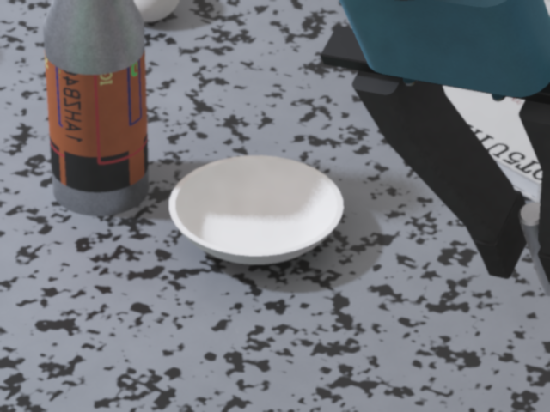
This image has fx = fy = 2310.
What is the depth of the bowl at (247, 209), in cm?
116.2
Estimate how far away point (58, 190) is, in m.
1.195
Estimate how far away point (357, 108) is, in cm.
127.5
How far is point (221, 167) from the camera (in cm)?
119.5
